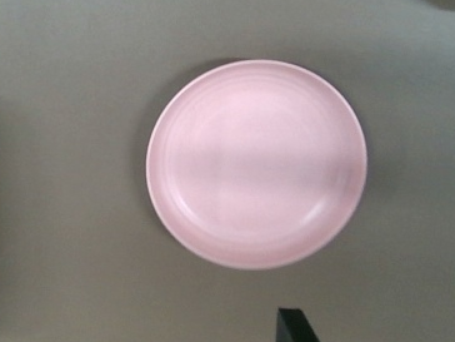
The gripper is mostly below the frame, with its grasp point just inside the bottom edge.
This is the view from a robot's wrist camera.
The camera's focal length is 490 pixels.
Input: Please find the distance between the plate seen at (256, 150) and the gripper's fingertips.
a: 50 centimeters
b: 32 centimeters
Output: b: 32 centimeters
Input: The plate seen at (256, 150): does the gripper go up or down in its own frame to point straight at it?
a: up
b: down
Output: a: up
